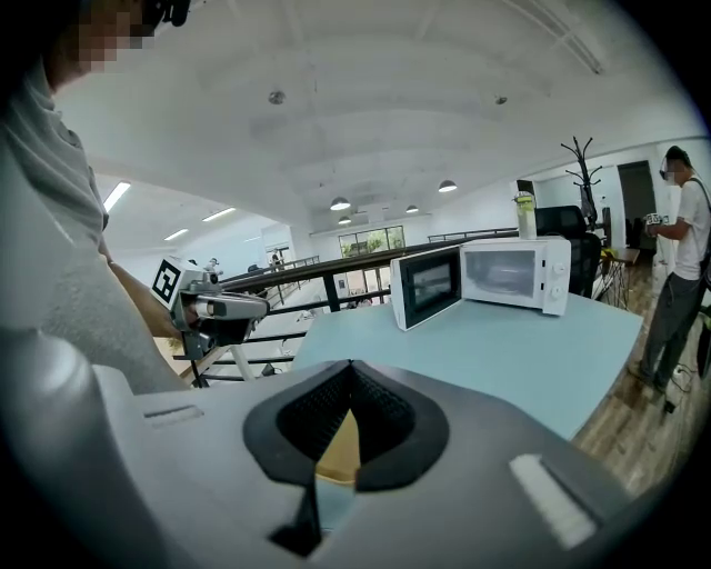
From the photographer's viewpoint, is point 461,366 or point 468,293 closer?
point 461,366

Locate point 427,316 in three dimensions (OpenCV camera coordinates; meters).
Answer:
(0.284, 0.141, 0.595)

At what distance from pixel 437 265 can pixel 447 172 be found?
22.956 feet

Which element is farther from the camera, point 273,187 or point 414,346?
point 273,187

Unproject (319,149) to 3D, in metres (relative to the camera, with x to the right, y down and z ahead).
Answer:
(-0.777, -3.126, 3.464)

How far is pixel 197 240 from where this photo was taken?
5.183m

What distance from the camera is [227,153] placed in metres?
2.016

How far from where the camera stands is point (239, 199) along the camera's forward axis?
256.4cm

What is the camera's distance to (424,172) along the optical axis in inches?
213.41

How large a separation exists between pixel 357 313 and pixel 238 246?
6.352 m

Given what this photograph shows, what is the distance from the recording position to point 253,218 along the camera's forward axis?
5.299m

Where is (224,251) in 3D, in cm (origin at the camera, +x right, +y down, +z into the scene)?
(-470.1, -100.1, 537.9)

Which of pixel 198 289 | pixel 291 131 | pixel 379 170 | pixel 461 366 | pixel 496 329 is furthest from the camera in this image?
pixel 379 170

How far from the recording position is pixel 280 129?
2.501 meters

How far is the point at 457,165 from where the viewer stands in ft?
15.356

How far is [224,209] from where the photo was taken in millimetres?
4139

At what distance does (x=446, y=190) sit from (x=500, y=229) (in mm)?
2060

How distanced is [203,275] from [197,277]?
0.049 ft

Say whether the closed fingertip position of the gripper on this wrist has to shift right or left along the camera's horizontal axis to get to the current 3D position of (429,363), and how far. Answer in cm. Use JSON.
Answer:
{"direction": "right", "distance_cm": 21.5}

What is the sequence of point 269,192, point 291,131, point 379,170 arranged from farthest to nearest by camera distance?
point 379,170
point 269,192
point 291,131

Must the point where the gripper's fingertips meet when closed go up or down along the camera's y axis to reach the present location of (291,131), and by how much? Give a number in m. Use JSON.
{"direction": "up", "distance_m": 3.015}

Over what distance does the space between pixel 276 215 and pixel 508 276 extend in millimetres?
4581

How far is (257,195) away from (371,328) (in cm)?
378.5

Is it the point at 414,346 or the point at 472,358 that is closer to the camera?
the point at 472,358

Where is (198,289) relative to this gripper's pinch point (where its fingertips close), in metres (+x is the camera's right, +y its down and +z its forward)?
(-0.222, -0.037, 0.094)

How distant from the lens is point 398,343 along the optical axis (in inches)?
20.41

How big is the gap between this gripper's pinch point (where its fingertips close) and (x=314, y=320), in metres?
0.757
